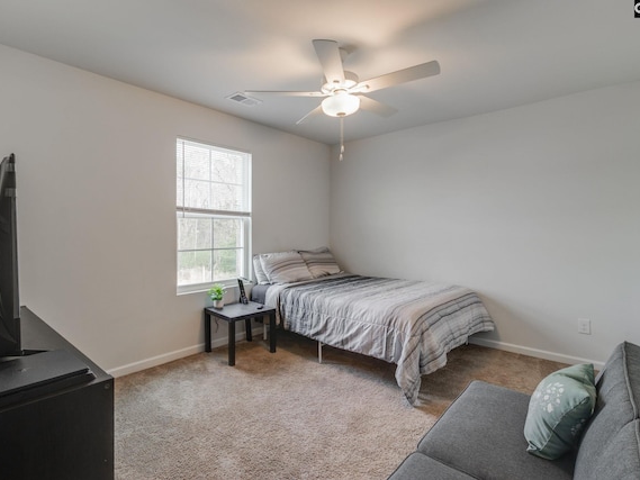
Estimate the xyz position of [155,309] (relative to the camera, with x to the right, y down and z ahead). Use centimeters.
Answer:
(-149, 63, 307)

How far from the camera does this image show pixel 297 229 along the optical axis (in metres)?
4.46

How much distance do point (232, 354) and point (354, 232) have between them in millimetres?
2379

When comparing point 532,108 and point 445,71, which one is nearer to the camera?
point 445,71

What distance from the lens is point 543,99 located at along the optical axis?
10.9 feet

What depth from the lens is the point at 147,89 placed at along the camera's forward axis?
2.96m

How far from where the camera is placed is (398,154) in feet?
14.1

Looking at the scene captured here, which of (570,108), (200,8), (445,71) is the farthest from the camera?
(570,108)

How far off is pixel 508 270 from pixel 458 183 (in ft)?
3.45

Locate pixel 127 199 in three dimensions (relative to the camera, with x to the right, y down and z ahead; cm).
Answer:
(-164, -34, 288)

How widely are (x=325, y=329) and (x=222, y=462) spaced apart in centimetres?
142

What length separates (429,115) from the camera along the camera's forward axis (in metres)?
3.71

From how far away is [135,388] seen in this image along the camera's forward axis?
2614mm

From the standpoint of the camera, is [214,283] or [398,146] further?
[398,146]

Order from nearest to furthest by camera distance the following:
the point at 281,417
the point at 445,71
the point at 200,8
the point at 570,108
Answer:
1. the point at 200,8
2. the point at 281,417
3. the point at 445,71
4. the point at 570,108

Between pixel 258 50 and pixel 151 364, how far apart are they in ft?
8.94

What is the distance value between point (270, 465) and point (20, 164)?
8.39ft

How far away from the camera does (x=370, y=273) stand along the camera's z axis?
4605mm

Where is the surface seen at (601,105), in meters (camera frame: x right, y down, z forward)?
(2.44, -1.17, 3.09)

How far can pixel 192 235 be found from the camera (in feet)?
11.2

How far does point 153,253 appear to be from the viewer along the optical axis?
306 centimetres

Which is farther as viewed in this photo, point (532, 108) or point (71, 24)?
point (532, 108)

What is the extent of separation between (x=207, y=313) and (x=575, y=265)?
3479 millimetres
